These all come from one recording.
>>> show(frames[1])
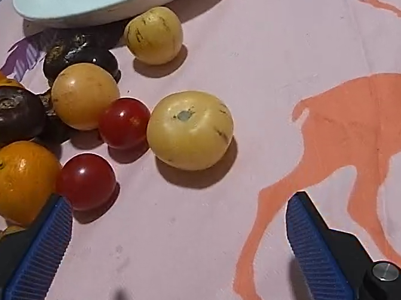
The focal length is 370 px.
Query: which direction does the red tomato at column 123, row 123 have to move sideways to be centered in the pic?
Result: right
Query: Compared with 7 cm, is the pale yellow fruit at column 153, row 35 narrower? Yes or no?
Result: yes
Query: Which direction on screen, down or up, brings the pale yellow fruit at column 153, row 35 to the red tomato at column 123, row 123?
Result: down
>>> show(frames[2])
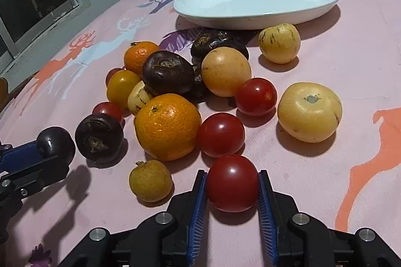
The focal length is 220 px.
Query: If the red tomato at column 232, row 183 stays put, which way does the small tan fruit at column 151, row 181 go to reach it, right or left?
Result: right
